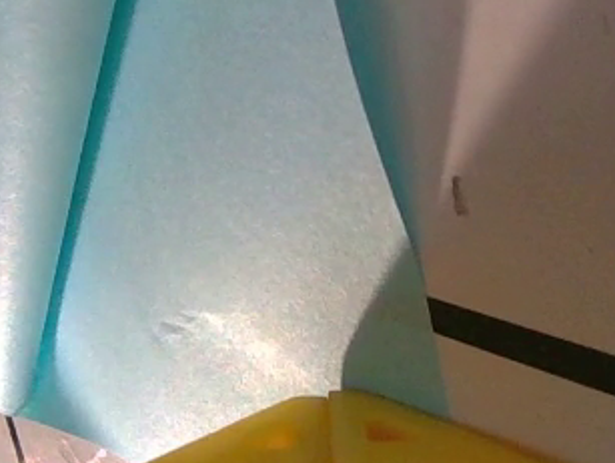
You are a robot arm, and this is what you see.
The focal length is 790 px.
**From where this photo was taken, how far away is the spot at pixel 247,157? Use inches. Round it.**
3 in

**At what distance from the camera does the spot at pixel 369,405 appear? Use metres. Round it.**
0.09 m

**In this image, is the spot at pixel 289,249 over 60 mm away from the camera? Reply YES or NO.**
YES

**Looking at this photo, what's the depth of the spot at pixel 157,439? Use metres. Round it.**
0.13 m

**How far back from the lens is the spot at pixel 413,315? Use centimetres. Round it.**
8 cm

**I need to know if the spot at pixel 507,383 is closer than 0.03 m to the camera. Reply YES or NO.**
NO

